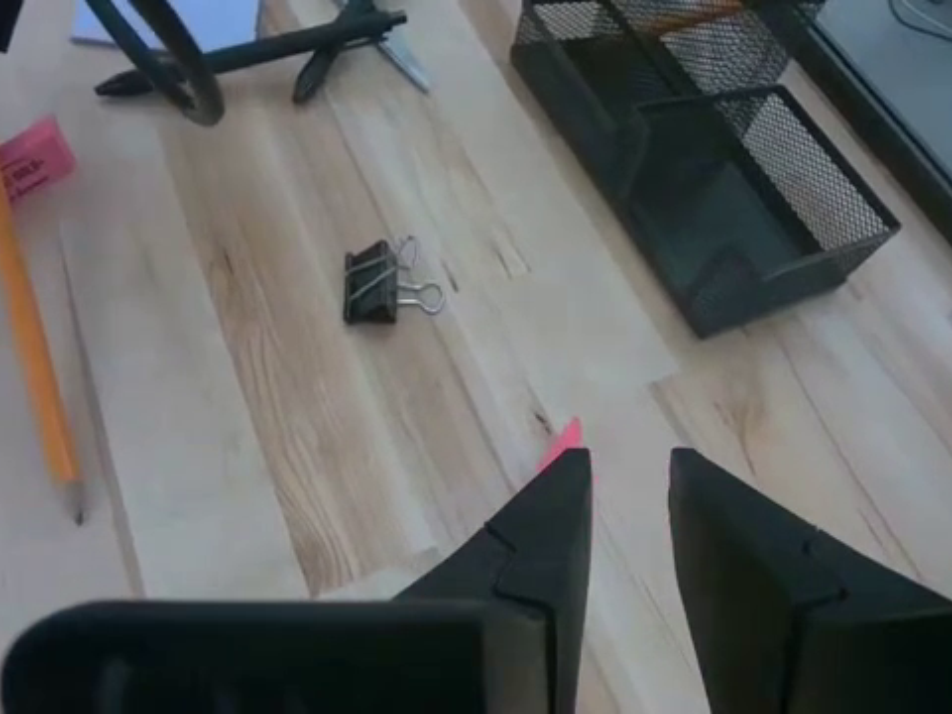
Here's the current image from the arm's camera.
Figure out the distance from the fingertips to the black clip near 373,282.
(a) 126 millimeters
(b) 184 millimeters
b

